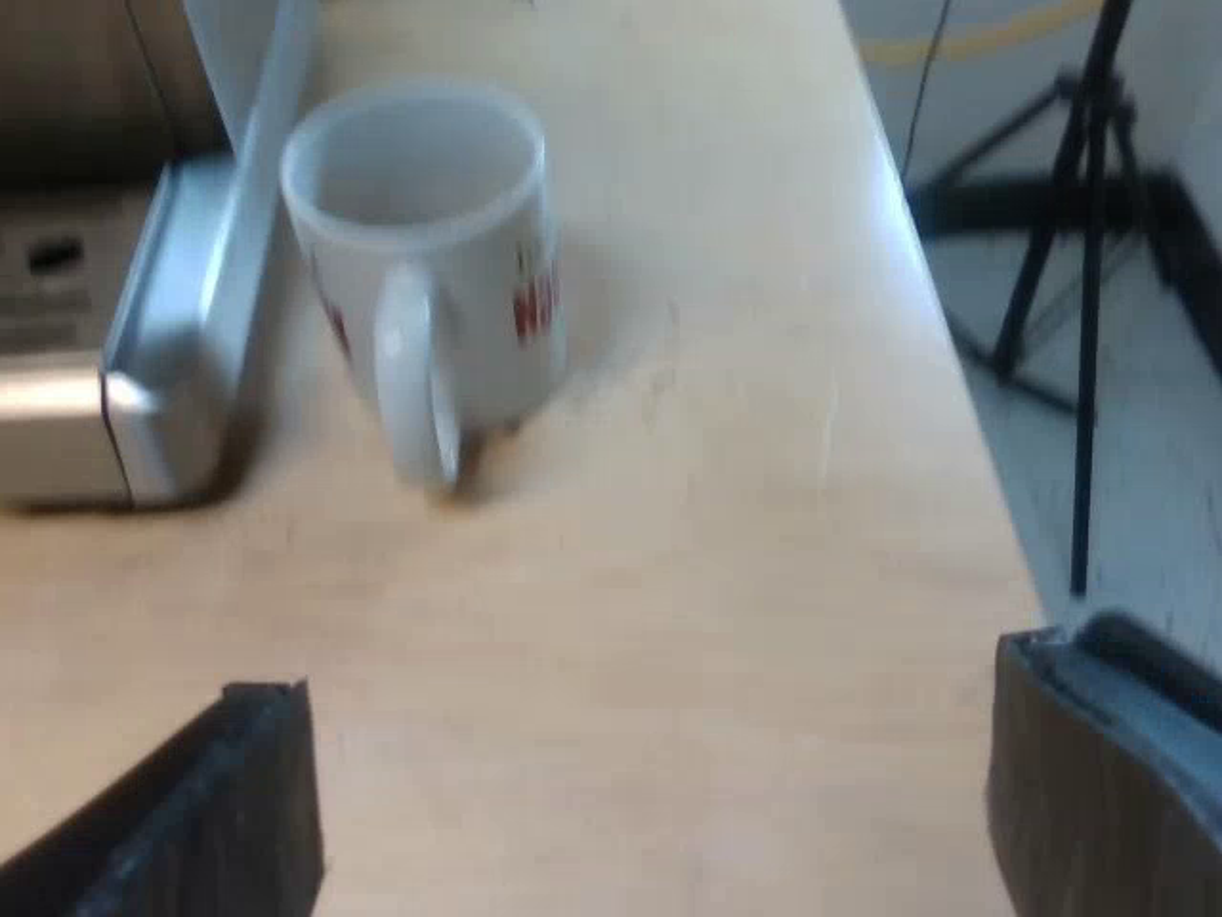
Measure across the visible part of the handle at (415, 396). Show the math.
True span: about 6.7 cm
Edge pixels: (403, 265), (424, 484)
Span in pixels = sqrt((424 - 403)^2 + (484 - 265)^2) = 220 px
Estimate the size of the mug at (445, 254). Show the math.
True span: about 12.1 cm
Edge pixels: (384, 87), (507, 424)
Span in pixels = sqrt((507 - 384)^2 + (424 - 87)^2) = 359 px
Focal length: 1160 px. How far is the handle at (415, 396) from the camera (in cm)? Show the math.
Distance from the camera = focal length * true span / span in pixels = 1160 * 6.7 / 220 = 35.3 cm
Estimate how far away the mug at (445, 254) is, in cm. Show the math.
Distance from the camera = focal length * true span / span in pixels = 1160 * 12.1 / 359 = 39.1 cm
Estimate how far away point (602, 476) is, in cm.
40.9
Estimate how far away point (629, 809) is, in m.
0.33
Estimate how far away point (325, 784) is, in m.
0.34
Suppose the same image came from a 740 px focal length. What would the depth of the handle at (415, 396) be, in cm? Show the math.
Distance from the camera = focal length * true span / span in pixels = 740 * 6.7 / 220 = 22.5 cm
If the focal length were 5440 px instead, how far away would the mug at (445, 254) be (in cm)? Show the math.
Distance from the camera = focal length * true span / span in pixels = 5440 * 12.1 / 359 = 183.4 cm
